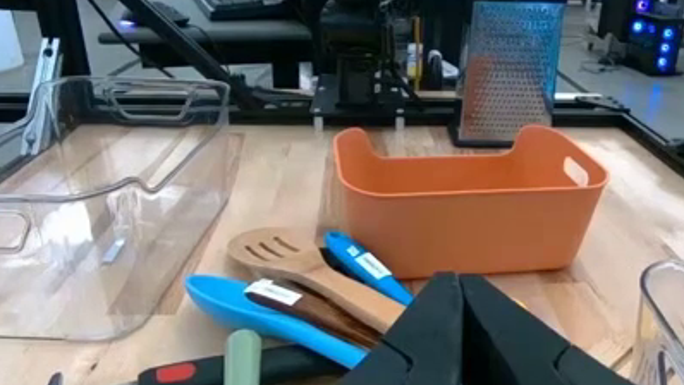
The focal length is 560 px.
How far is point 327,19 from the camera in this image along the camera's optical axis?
0.699 m

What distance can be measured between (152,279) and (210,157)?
12.8 cm

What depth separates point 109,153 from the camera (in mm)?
660

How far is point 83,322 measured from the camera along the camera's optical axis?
1.196 feet

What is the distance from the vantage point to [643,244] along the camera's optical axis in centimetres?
46.3

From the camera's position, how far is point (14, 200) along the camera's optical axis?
31.9cm

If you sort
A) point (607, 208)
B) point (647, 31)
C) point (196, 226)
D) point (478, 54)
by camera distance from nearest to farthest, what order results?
point (196, 226), point (607, 208), point (478, 54), point (647, 31)

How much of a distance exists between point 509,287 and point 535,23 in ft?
1.171

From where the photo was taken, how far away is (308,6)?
1047 mm

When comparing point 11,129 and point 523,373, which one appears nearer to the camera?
point 523,373

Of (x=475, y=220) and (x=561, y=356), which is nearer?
(x=561, y=356)

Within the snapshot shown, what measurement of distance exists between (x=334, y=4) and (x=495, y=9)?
0.658 feet

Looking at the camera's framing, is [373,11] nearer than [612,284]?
No

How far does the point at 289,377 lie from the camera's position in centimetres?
31.8

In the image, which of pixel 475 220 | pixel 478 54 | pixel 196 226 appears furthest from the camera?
pixel 478 54

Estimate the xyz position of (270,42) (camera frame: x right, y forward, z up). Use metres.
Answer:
(-0.123, 1.030, 0.269)

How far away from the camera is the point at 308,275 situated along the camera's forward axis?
37.6cm

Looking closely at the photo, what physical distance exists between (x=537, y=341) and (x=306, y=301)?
0.296 m

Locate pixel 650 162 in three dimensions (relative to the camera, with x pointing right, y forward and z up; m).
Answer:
(0.368, 0.630, 0.036)

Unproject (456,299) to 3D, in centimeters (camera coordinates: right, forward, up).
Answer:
(1.9, 8.9, -1.7)

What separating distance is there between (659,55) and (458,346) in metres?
4.914

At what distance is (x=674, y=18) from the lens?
13.256 feet

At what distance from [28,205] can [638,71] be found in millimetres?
4953
